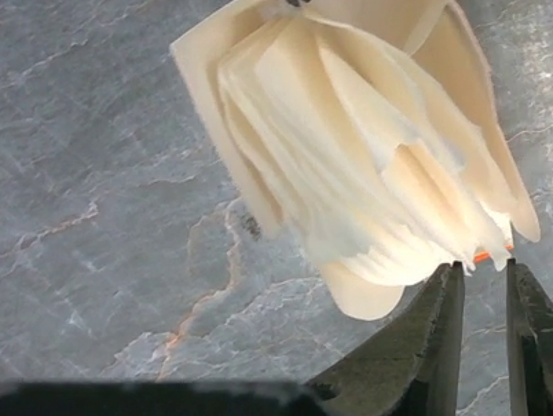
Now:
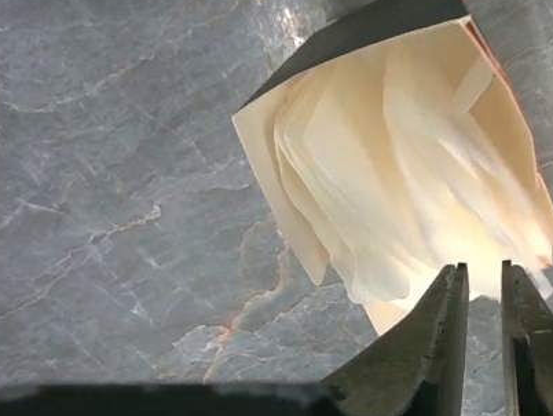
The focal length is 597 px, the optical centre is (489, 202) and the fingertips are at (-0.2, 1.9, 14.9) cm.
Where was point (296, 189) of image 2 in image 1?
[244, 135]
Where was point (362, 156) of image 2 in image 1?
[315, 95]
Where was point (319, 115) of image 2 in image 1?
[270, 54]
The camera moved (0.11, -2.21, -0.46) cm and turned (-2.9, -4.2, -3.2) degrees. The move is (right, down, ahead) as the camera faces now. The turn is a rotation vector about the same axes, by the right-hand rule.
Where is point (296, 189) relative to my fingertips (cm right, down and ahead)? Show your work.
In image 1: (244, 135)
Lens distortion: small
Corrected for the turn = (244, 135) rotated by (2.9, 4.2, 3.2) degrees = (297, 94)
Parallax in y = 94 - 189 = -95 px
Pixels from centre = 94 - 202 = -108 px
Depth = (focal length · move down - pixels from centre · move ahead) / parallax = (597 · (-2.21) - (-108) · (-0.46)) / (-95) = (-1319.37 - 49.68) / (-95) = -1369.05 / (-95) = 14.4 cm
Right of the camera = (x - centre x) · depth / focal length = (296 - 489) · 14.4 / 597 = -4.7 cm
Down from the camera = (y - centre y) · depth / focal length = (189 - 202) · 14.4 / 597 = -0.3 cm
Offset = (right, down, depth) - fingertips = (-4.7, -0.3, 14.4) - (-0.2, 1.9, 14.9) = (-4.5, -2.2, -0.5) cm
If I closed now, would that point be between the fingertips? maybe
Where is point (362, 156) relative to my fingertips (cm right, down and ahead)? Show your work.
In image 1: (315, 95)
Lens distortion: small
Corrected for the turn = (315, 95) rotated by (2.9, 4.2, 3.2) degrees = (367, 57)
Parallax in y = 57 - 156 = -99 px
Pixels from centre = 57 - 202 = -145 px
Depth = (focal length · move down - pixels from centre · move ahead) / parallax = (597 · (-2.21) - (-145) · (-0.46)) / (-99) = (-1319.37 - 66.7) / (-99) = -1386.07 / (-99) = 14.0 cm
Right of the camera = (x - centre x) · depth / focal length = (362 - 489) · 14.0 / 597 = -3.0 cm
Down from the camera = (y - centre y) · depth / focal length = (156 - 202) · 14.0 / 597 = -1.1 cm
Offset = (right, down, depth) - fingertips = (-3.0, -1.1, 14.0) - (-0.2, 1.9, 14.9) = (-2.8, -3.0, -0.9) cm
If I closed now, would that point be between the fingertips? no
